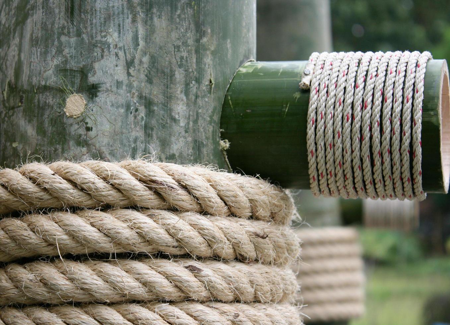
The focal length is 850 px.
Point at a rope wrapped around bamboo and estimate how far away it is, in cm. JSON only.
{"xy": [330, 274], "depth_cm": 135.9}
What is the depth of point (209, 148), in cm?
75.9
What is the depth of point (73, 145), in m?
0.734
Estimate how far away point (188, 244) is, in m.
0.720
